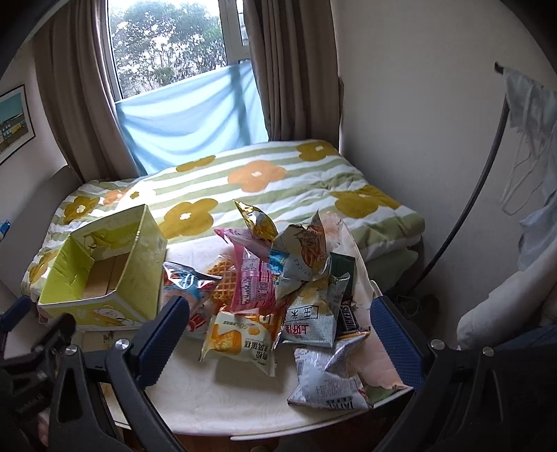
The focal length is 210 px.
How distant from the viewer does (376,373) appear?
0.810ft

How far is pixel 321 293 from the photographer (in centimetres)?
27.3

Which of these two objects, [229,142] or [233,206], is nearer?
[233,206]

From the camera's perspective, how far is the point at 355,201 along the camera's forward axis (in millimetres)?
726

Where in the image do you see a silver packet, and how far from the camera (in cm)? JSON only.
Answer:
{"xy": [327, 379], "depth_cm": 19.7}

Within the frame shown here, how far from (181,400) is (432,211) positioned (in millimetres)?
950

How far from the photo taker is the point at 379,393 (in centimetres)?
22.1

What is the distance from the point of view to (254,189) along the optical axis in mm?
951

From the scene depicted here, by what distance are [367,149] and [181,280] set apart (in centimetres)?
114.0

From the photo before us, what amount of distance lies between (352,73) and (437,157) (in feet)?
2.441

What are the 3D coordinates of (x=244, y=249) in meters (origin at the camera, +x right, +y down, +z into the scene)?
(-0.059, 0.021, 0.366)

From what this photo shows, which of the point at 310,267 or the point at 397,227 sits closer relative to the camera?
the point at 310,267

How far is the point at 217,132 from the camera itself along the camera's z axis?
4.631 feet

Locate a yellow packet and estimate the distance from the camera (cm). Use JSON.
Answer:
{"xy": [240, 337], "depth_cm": 27.1}

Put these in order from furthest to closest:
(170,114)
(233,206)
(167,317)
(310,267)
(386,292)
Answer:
(170,114) → (233,206) → (386,292) → (310,267) → (167,317)

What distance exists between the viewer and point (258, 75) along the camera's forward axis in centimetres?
104.3

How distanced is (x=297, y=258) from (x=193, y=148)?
1.516m

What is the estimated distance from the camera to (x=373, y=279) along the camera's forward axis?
2.171 ft

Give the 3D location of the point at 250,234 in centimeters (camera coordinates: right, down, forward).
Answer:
(-5.6, -0.7, 42.2)
